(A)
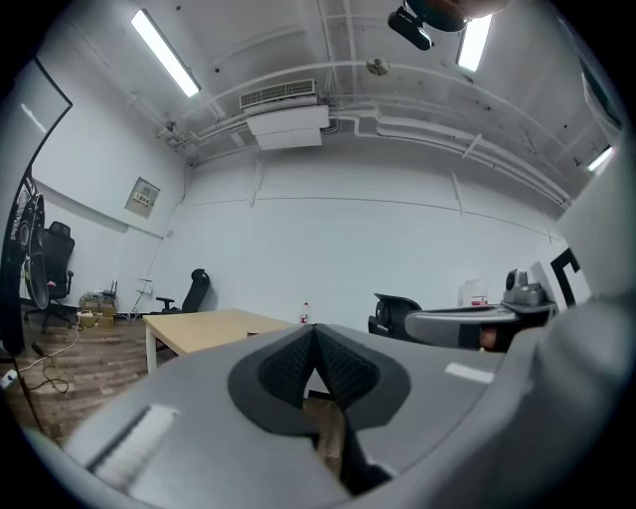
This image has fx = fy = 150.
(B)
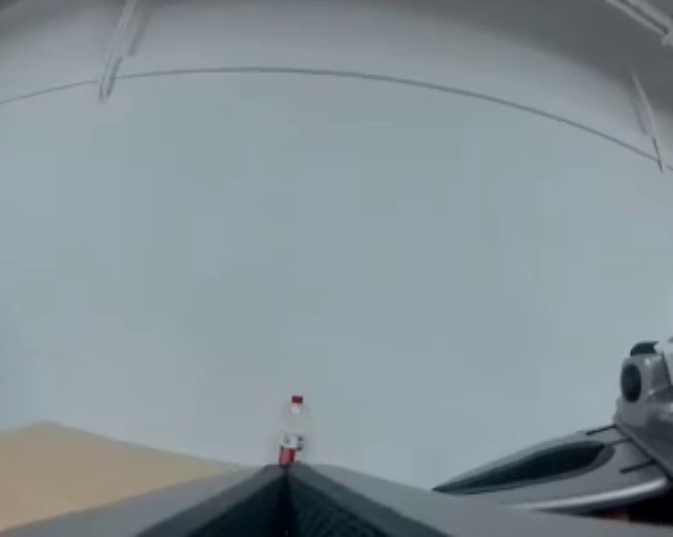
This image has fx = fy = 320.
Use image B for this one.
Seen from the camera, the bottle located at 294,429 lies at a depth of 0.8 m.
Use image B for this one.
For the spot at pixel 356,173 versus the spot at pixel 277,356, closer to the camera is the spot at pixel 277,356.
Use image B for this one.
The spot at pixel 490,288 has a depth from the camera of 1.0 m.
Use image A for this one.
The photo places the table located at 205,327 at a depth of 0.8 m.
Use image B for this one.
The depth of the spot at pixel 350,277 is 1.0 m.
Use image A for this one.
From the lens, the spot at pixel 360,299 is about 1.4 m away.
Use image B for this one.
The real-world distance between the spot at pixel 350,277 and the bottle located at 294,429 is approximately 0.5 m.
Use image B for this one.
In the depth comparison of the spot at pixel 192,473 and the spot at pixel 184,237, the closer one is the spot at pixel 192,473.
